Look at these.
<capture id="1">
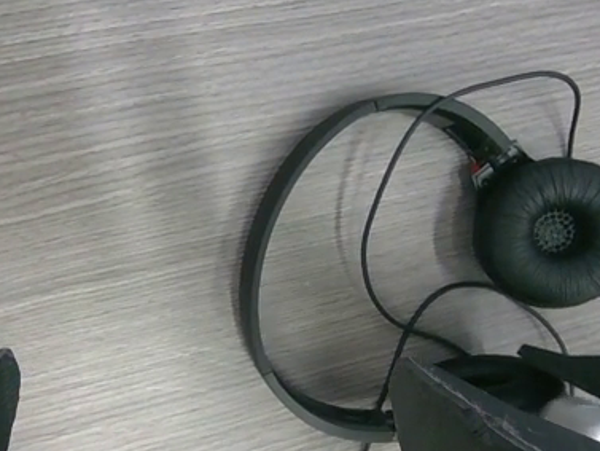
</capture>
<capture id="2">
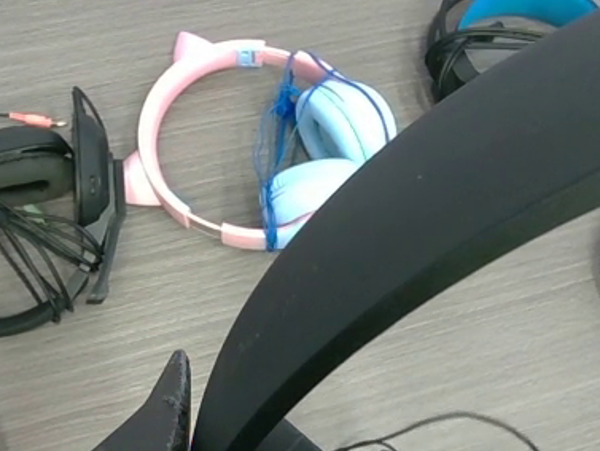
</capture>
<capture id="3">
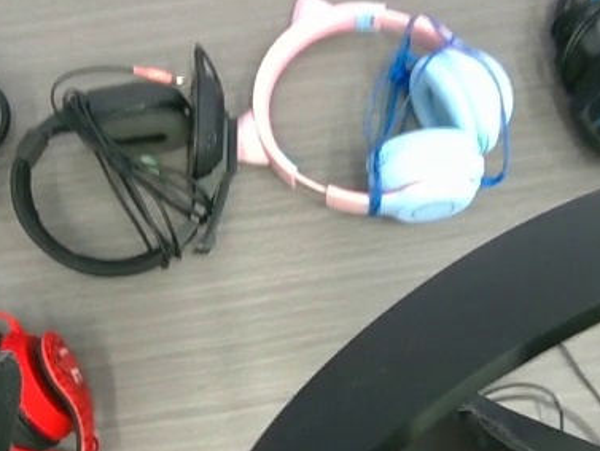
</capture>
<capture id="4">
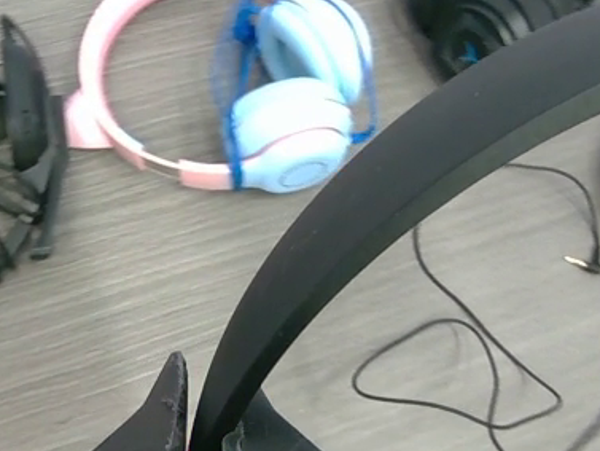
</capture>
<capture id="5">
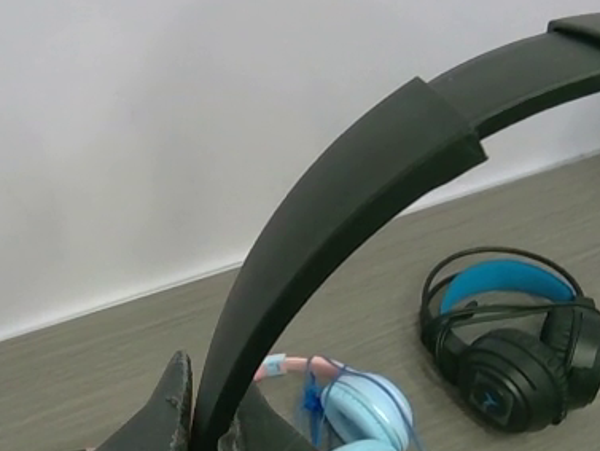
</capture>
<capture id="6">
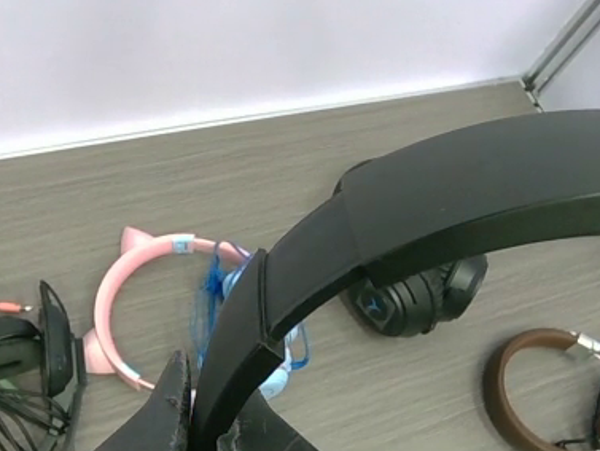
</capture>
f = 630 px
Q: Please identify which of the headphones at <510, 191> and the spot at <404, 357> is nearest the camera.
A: the headphones at <510, 191>
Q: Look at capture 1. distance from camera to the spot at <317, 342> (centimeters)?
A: 30.4 cm
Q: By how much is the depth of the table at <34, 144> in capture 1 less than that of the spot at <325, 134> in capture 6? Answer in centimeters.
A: 58.1 cm
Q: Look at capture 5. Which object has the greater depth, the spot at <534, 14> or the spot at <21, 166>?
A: the spot at <534, 14>
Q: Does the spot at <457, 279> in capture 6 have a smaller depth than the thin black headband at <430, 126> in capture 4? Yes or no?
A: no
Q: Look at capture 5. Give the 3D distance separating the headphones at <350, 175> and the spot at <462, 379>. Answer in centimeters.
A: 57.8 cm
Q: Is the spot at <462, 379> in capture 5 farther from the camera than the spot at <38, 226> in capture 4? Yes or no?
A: yes
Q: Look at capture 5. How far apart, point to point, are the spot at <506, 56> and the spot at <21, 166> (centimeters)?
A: 56.3 cm
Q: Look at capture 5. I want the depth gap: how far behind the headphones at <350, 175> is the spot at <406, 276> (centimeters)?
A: 68.8 cm
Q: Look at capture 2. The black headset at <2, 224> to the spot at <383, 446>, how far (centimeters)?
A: 33.5 cm
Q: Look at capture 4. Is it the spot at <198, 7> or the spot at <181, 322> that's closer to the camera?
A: the spot at <181, 322>
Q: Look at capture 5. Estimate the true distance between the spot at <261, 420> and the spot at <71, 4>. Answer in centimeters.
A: 48.7 cm
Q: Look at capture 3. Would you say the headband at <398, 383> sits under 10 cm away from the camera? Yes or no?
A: yes
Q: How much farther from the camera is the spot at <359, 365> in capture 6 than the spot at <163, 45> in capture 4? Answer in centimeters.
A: 18.0 cm
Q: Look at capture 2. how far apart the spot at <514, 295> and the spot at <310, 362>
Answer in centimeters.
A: 52.8 cm
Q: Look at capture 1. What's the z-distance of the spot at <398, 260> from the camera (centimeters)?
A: 31.4 cm
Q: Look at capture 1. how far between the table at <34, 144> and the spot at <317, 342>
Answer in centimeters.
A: 15.8 cm
